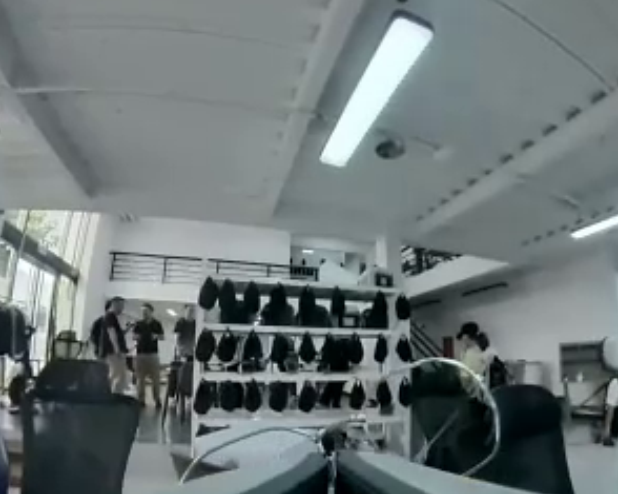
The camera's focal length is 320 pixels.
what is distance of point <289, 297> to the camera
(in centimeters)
Around 293.5cm

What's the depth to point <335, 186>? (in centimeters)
Around 327.9cm

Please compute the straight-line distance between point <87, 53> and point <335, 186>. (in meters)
Around 2.375m

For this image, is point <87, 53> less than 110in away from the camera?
Yes

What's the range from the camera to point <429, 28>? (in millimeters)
Around 1234mm

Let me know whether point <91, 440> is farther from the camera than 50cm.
Yes

